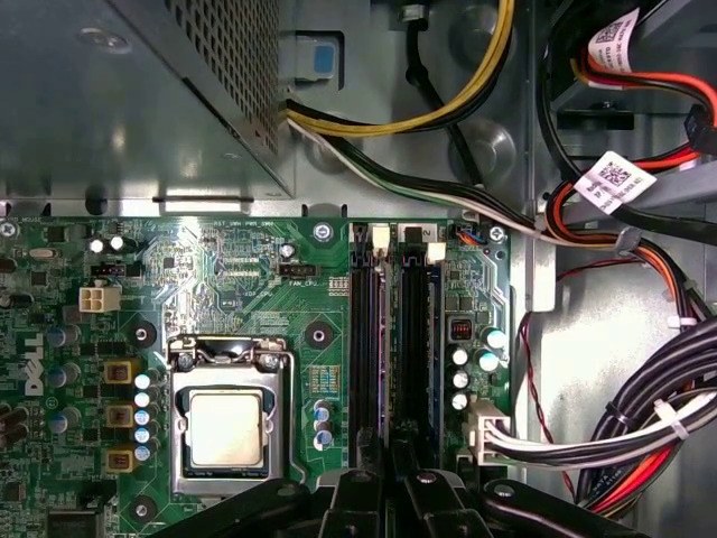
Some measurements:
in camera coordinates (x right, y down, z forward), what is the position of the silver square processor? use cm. (-5.4, 6.7, 18.2)
